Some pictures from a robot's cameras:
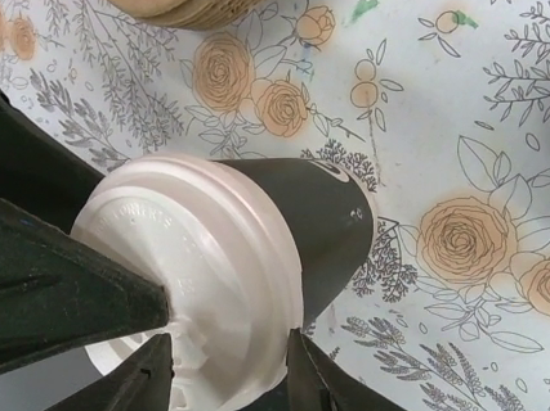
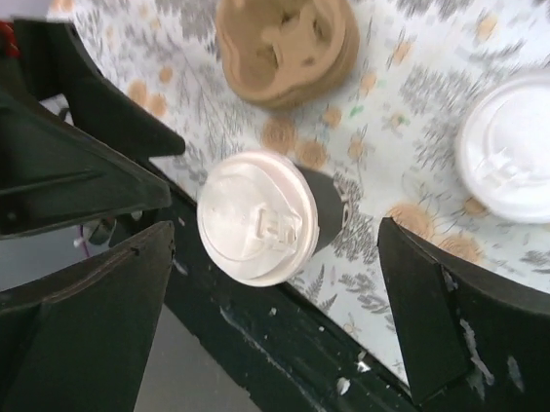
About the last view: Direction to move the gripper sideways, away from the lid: left.
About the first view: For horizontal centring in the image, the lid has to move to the right.
